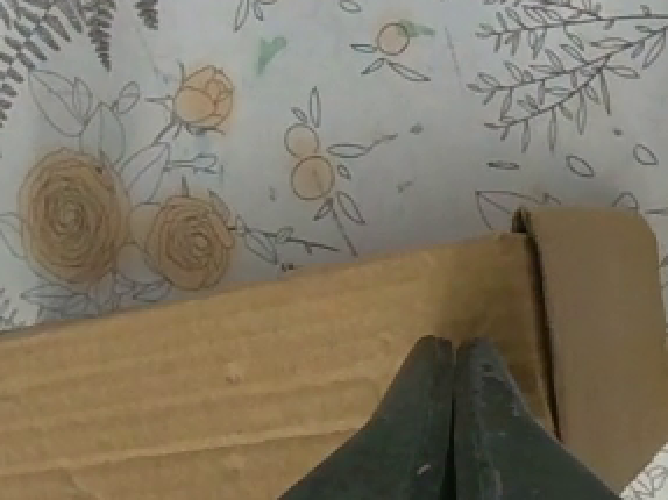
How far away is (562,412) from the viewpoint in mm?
145

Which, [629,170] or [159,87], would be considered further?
[159,87]

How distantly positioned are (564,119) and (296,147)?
72 mm

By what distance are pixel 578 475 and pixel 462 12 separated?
0.566ft

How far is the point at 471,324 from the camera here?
14.9cm

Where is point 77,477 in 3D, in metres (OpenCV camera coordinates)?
(-0.043, 0.039, 0.182)

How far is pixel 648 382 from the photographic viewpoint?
0.200 meters

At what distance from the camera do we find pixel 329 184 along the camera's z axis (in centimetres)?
26.4

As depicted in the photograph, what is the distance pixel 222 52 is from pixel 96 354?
117 millimetres

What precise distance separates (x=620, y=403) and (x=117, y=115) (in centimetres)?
17.3

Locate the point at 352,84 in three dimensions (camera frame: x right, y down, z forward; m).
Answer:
(0.006, -0.042, 0.258)

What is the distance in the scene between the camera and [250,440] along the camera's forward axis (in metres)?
0.165

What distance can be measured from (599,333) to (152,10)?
0.552 feet

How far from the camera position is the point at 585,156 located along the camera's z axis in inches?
9.14

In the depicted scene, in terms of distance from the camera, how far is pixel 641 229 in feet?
0.702

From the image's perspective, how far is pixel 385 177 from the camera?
0.842 feet

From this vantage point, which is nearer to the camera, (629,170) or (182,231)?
(629,170)

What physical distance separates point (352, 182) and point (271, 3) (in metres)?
0.052

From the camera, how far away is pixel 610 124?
0.750ft

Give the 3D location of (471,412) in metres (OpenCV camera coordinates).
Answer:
(0.015, 0.018, 0.109)
